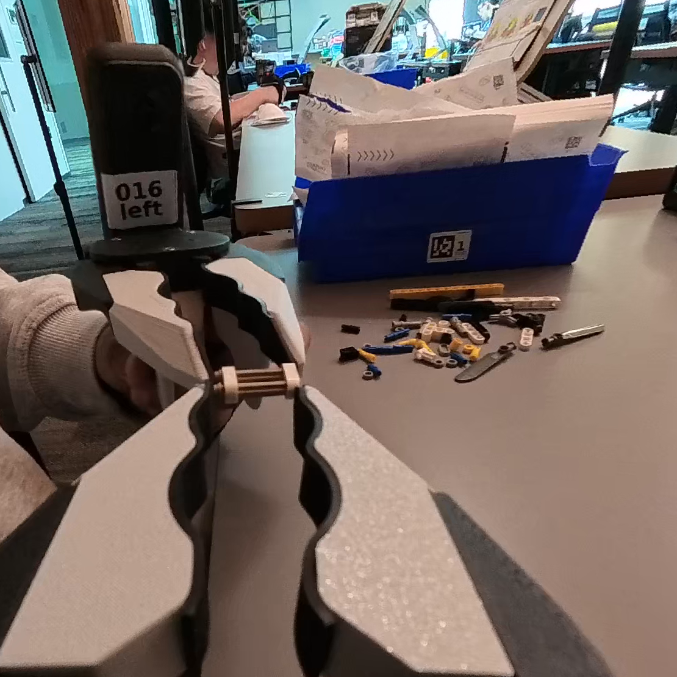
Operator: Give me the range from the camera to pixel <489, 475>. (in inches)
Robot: 11.1 in.
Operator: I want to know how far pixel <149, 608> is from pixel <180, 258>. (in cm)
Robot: Straight line: 20.4 cm.
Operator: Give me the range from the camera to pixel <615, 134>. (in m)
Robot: That's 1.095 m.
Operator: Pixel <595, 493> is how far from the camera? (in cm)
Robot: Maybe 27.2 cm.
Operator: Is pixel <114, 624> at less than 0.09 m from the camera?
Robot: Yes.
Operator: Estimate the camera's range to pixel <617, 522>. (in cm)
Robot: Approximately 25.4 cm.
